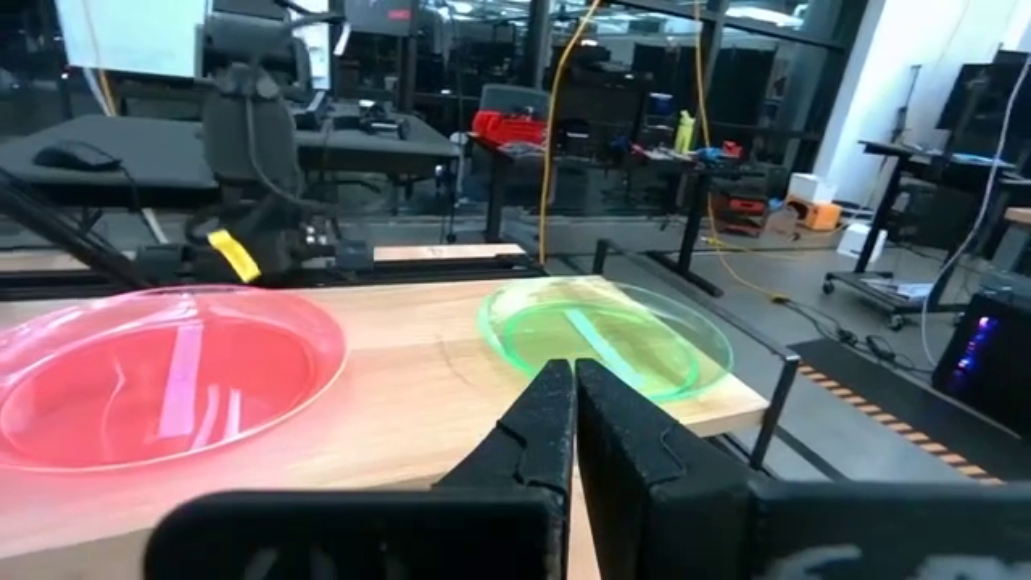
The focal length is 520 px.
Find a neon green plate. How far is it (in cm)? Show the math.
Location: (571, 319)
Opposite edges: (481, 311), (732, 360)
Apparent size = √((732 − 481)² + (360 − 311)²) = 256 px
True size ≈ 15.7 cm
Distance = focal length × true size ÷ apparent size = 520 × 15.7 ÷ 256 = 31.9 cm
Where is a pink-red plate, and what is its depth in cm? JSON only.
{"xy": [149, 376], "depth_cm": 24.5}
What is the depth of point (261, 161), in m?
0.36
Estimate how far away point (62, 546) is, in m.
0.17
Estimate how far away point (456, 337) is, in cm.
32.0
